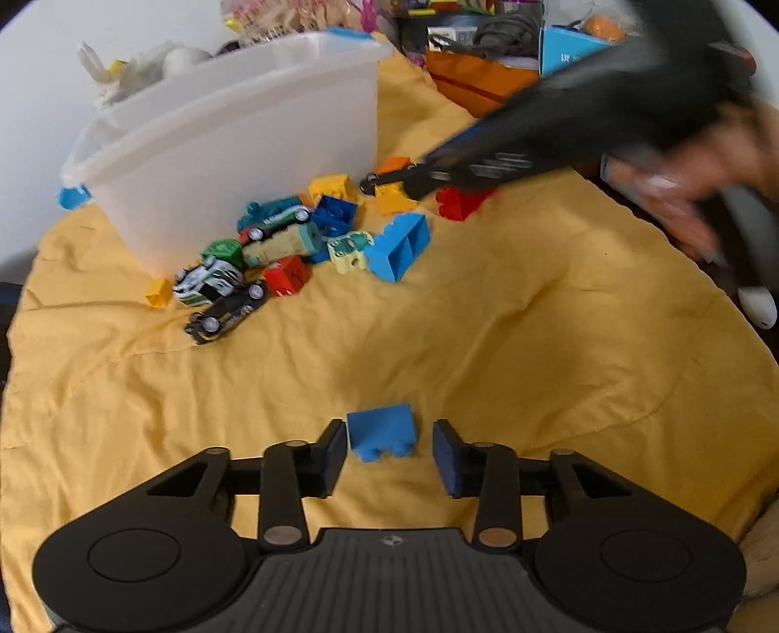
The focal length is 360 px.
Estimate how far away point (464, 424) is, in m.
0.180
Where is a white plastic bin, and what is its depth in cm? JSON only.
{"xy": [244, 161], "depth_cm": 23.4}
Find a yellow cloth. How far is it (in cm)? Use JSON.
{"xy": [486, 341], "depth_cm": 20.7}
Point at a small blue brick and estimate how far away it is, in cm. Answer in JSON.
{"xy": [382, 432], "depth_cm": 16.9}
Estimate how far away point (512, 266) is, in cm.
24.0
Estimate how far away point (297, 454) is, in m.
0.098
